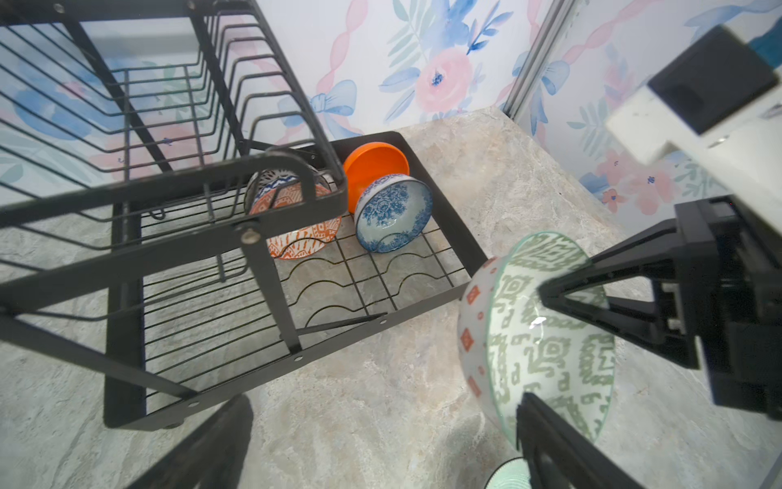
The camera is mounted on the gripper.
**Question:** Given a maximum fingertip travel of 100mm, is the blue-and-white floral bowl seen at (x=392, y=214) out of reach of the gripper?
**Answer:** Yes.

**Question:** fingertips to the left of the orange bowl seen at (x=376, y=160)?
**Answer:** No.

